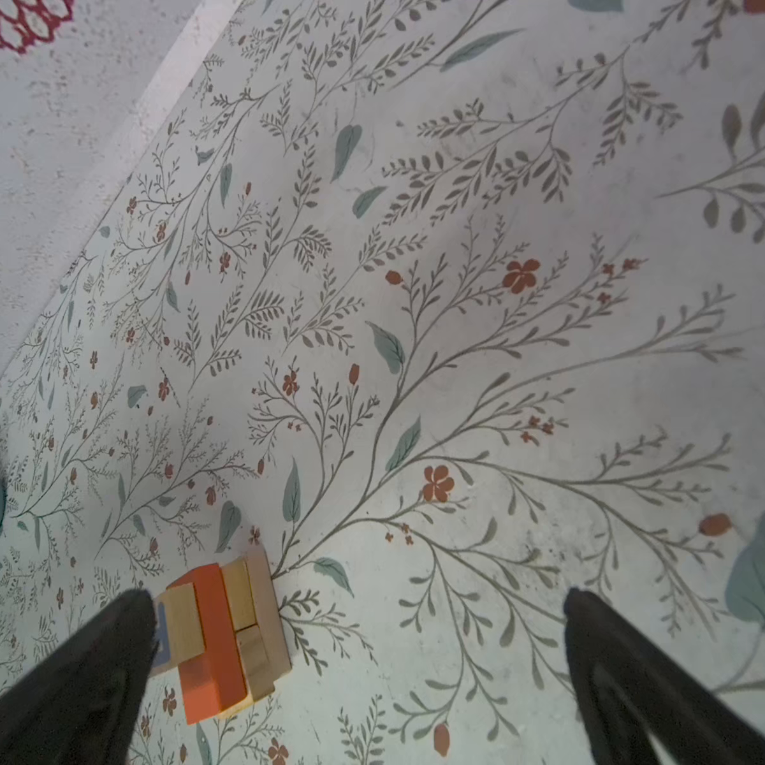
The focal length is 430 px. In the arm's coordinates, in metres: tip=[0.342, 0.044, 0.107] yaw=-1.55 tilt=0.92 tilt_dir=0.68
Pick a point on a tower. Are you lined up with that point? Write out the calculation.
Tower: at (224, 637)
Spot straight below the gripper: (508, 552)
Offset right in the picture: about -0.129 m
Offset up in the picture: about -0.043 m
Picture right, in the arm's axes = (cos(yaw), sin(yaw)) = (cos(-1.55), sin(-1.55)) = (0.021, -1.000)
Picture up, in the arm's axes = (-sin(yaw), cos(yaw)) = (1.000, 0.021)
Move = offset right * picture right + offset up * picture up = -0.129 * (0.021, -1.000) + (-0.043) * (1.000, 0.021) = (-0.046, 0.128) m
Target = tip + move = (0.342, 0.044) + (-0.046, 0.128) = (0.296, 0.172) m
Distance to move = sqrt((-0.046)^2 + 0.128^2) = 0.136 m
Lined up (within 0.02 m)? 0.136 >= 0.02, so no
